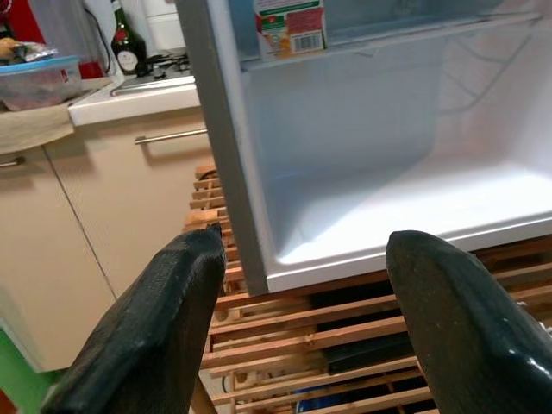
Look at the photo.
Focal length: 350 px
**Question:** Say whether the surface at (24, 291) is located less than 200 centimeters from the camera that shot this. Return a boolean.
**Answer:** True

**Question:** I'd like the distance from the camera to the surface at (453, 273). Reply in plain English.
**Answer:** The camera is separated from the surface at (453, 273) by 6.9 centimeters.

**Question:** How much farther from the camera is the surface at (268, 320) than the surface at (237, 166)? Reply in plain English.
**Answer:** Compared with the surface at (237, 166), the surface at (268, 320) is farther from the lens by 4.8 centimeters.

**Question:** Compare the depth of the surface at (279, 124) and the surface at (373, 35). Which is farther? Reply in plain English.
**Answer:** Between the surface at (279, 124) and the surface at (373, 35), the greater distance from the camera belongs to the surface at (279, 124).

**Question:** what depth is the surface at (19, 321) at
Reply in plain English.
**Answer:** The surface at (19, 321) lies at roughly 86.5 centimeters from the camera.

